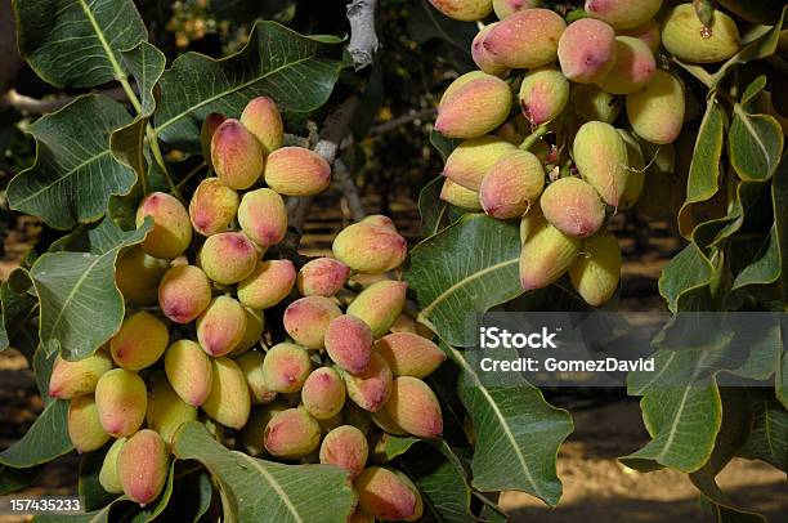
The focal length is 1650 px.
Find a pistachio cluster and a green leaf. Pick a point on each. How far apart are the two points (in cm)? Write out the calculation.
Pistachio cluster: at (234, 345), depth ≈ 48.3 cm
Green leaf: at (246, 81), depth ≈ 53.7 cm
Offset in the image plane ≈ 8.3 cm
Depth offset = 53.7 − 48.3 = 5.4 cm
Distance = √(offset in the image plane² + depth offset²) = √(8.3² + 5.4²) = 9.9 cm
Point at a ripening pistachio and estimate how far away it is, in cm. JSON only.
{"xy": [525, 39], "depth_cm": 46.5}
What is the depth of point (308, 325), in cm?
48.2
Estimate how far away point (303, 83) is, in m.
0.540
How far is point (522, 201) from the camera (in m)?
0.472
